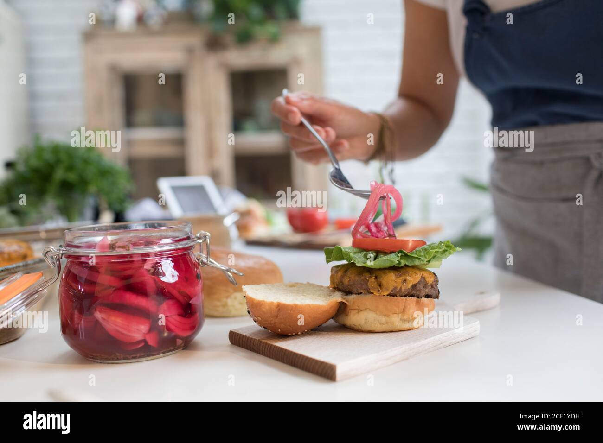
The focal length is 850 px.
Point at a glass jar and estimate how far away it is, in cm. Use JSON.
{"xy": [131, 289], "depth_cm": 69.4}
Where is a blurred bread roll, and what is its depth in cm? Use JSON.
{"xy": [228, 292], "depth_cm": 87.6}
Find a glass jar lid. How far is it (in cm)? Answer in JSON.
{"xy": [128, 238], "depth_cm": 70.9}
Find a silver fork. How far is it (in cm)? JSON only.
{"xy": [336, 170], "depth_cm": 91.4}
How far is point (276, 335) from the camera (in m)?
0.75
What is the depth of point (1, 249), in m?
0.91
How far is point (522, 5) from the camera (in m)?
1.04
